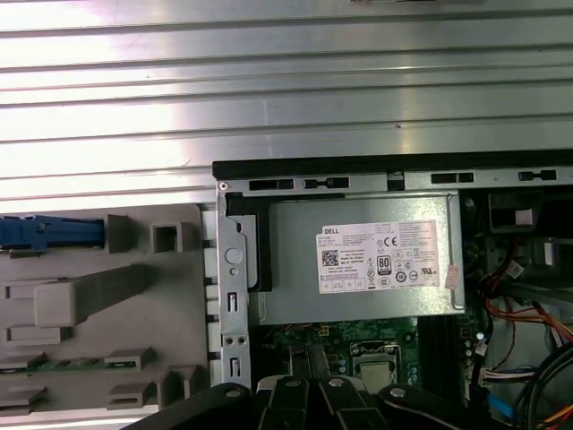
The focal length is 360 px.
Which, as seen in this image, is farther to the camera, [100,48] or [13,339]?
[100,48]

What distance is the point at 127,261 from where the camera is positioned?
0.371 m

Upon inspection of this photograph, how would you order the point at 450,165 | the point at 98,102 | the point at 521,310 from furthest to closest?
the point at 98,102 > the point at 521,310 > the point at 450,165

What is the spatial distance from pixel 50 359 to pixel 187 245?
190 mm

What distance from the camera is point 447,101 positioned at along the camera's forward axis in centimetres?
39.1

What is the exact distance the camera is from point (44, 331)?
35.5 cm

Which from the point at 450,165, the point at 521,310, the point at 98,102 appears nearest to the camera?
the point at 450,165

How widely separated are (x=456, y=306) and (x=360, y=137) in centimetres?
22.0

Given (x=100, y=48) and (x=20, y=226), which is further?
(x=100, y=48)

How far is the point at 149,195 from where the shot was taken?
380mm

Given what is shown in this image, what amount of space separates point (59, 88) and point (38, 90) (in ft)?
0.077

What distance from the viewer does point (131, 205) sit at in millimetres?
379

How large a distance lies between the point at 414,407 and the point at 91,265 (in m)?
0.362

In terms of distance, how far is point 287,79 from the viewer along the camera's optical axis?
0.387 meters

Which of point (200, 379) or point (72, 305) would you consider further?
point (200, 379)

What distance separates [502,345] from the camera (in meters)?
0.358

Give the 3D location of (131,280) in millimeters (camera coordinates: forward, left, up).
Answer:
(341, 151, -59)

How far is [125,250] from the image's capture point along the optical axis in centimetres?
36.4

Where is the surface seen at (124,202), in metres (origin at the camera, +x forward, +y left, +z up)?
(0.379, 0.174, 0.018)

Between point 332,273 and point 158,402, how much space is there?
23.1cm

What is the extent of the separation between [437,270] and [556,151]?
104mm

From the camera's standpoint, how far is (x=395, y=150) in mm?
388

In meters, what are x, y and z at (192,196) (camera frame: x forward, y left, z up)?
(0.380, 0.102, 0.024)
